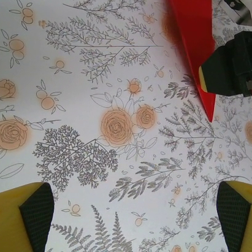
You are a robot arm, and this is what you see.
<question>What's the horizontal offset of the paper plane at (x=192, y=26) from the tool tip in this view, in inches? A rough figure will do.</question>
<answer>Right: 3in.</answer>
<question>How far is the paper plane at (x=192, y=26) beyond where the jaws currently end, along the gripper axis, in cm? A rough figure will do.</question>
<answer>29cm.</answer>
